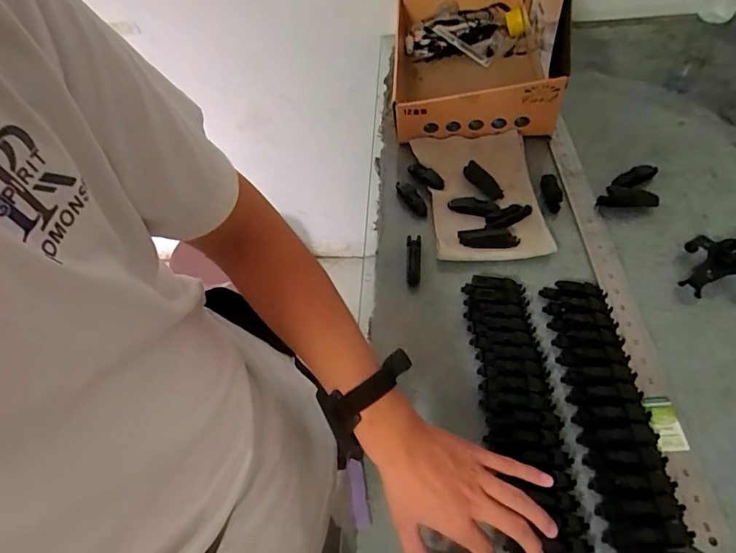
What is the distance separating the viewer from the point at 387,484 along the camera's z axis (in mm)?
412

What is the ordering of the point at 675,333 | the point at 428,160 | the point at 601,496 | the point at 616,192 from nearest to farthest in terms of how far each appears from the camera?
the point at 601,496, the point at 675,333, the point at 616,192, the point at 428,160

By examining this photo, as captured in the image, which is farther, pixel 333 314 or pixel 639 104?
pixel 639 104

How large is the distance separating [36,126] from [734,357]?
722mm

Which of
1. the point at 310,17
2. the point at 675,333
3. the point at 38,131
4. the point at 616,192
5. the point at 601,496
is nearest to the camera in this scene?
the point at 38,131

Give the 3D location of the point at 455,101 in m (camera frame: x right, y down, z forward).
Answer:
(0.149, -0.297, 0.784)

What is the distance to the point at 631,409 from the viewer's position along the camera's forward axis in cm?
51.3

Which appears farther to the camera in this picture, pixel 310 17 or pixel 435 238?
pixel 310 17

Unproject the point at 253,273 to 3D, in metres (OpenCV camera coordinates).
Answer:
(-0.100, -0.003, 0.403)

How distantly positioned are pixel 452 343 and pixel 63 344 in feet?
1.522

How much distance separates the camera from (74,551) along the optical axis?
236 millimetres

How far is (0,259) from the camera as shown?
0.193 m

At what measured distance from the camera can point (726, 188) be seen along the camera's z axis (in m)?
0.734

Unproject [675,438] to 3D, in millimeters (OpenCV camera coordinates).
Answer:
(340, 180, 511)

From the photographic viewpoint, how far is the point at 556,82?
0.745 m

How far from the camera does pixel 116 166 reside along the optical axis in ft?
0.893

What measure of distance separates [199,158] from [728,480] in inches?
23.73

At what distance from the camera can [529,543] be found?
0.401m

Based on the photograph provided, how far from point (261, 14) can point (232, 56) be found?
0.156 meters

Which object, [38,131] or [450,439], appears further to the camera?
[450,439]

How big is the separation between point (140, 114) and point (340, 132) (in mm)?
1160

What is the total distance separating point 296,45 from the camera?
124.9 cm

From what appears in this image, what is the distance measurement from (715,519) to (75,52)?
0.654 metres
